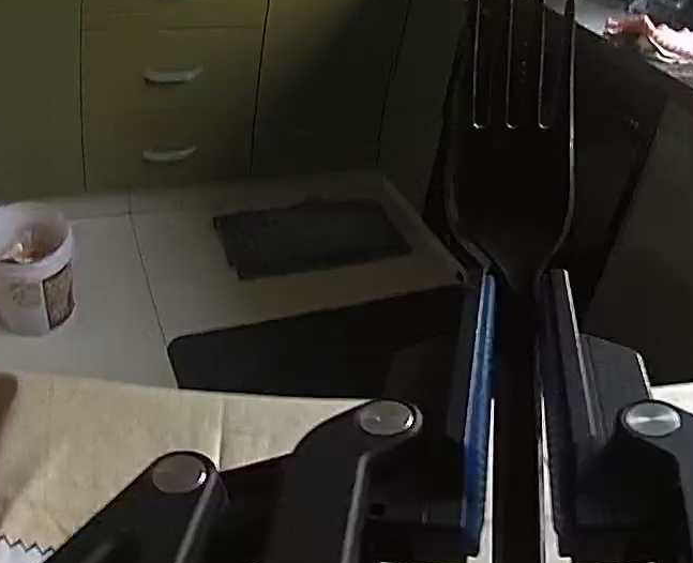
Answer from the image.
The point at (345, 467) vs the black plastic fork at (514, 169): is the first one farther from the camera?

Nope

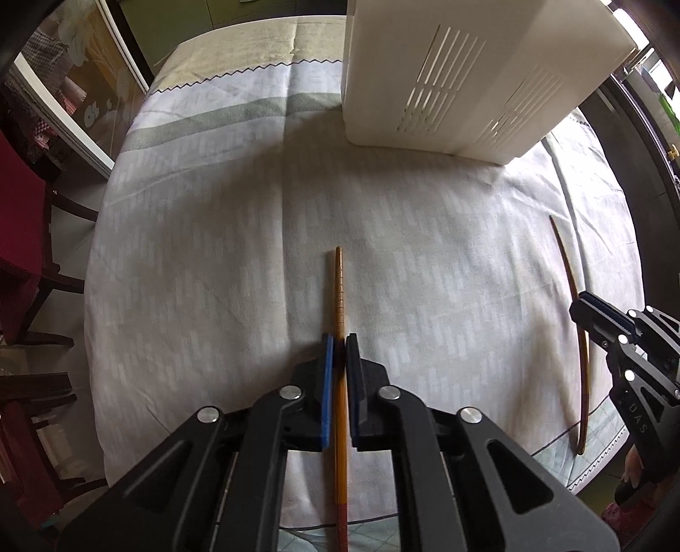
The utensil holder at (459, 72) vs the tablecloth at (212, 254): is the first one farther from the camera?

Nope

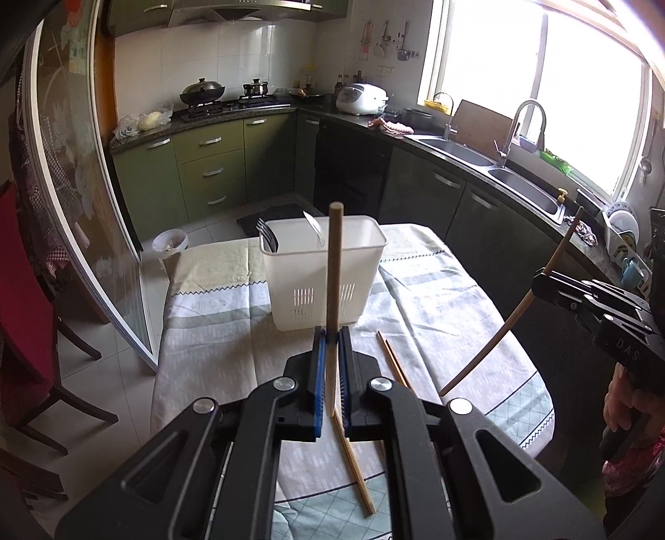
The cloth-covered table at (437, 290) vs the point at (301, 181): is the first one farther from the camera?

Nope

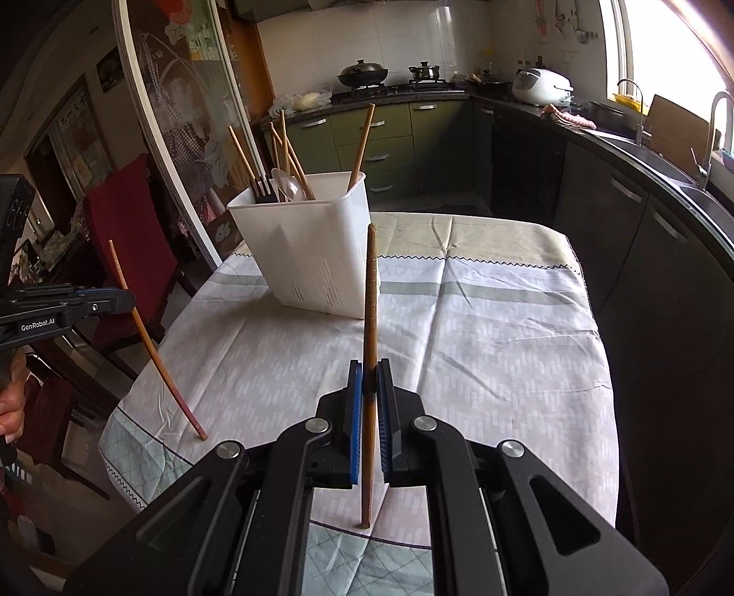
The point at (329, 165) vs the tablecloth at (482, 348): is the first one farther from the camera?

Yep

